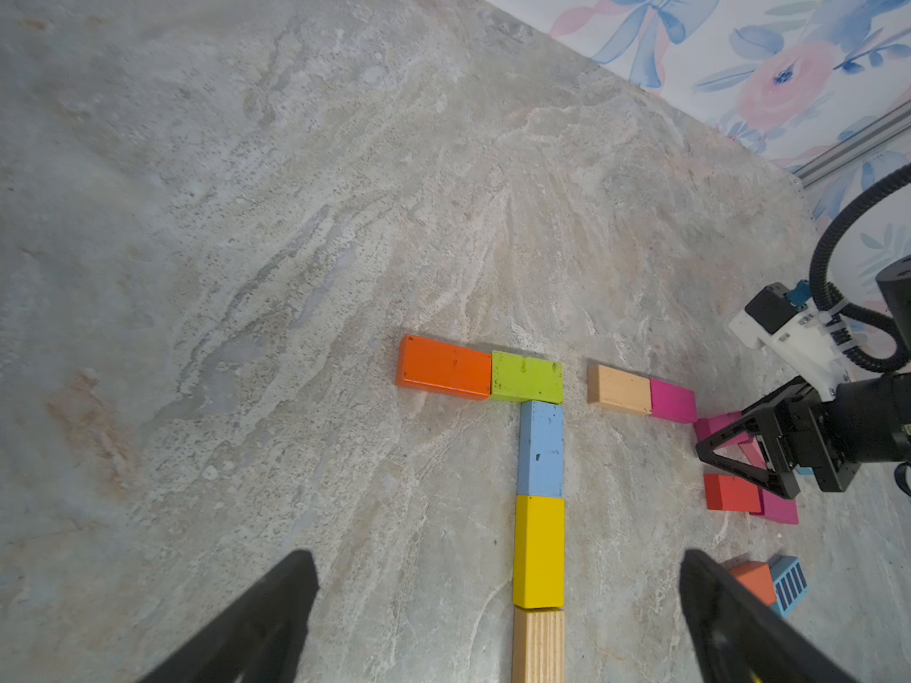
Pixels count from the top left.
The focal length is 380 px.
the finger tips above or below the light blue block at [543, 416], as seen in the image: below
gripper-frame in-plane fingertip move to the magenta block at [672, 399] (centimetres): right: 15.4 and down: 10.4
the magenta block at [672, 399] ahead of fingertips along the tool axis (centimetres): 22.1
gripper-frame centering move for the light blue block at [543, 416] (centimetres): right: 3.1 and down: 7.4
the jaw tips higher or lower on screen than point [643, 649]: higher
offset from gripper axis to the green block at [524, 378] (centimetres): right: 1.8 and down: 5.2
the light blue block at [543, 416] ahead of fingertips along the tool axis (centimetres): 15.8
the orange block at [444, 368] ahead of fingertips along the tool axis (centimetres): 15.0
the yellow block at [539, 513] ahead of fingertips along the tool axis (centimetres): 11.4
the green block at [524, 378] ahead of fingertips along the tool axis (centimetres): 17.0
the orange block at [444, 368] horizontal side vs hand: left
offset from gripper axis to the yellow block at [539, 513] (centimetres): right: 2.6 and down: 11.4
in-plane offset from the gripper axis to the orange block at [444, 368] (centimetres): left: 3.4 and down: 3.3
